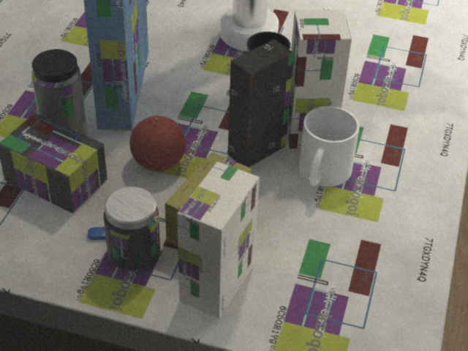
Camera-to-box at (316, 65) range?
1) 74 cm 2) 206 cm 3) 44 cm 4) 123 cm

4) 123 cm

Camera-to-jar at (131, 228) range?
1) 171 cm 2) 110 cm

2) 110 cm

Camera-to-mug at (325, 154) range?
1) 124 cm 2) 50 cm 3) 196 cm 4) 79 cm

1) 124 cm

Camera-to-spot at (81, 186) range?
1) 123 cm 2) 64 cm

1) 123 cm

